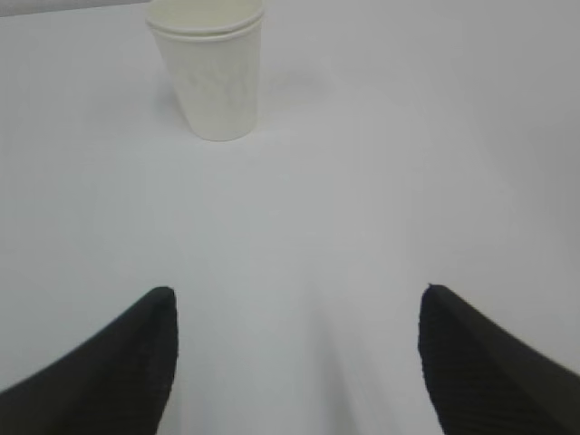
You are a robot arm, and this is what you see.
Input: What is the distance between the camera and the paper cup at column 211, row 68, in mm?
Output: 284 mm
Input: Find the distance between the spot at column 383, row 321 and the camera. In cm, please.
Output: 22.3 cm
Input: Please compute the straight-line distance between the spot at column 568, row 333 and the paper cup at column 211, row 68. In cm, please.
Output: 24.6 cm
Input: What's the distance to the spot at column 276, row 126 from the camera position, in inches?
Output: 13.5 in
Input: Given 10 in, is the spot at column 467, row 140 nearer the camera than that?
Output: Nope
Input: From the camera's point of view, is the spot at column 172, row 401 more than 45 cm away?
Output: Nope
